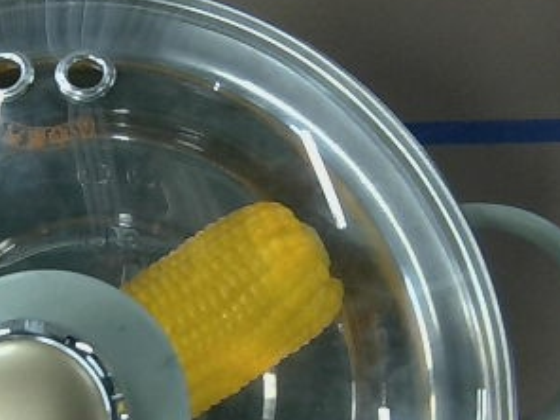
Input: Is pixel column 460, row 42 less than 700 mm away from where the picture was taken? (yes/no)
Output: Yes.
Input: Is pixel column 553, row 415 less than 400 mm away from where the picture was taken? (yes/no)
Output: Yes.
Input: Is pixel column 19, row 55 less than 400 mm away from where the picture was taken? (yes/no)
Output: Yes.
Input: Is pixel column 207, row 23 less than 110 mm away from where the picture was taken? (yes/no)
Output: No.
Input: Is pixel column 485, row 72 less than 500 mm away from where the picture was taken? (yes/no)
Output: Yes.
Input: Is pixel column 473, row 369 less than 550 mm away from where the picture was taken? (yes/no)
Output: Yes.
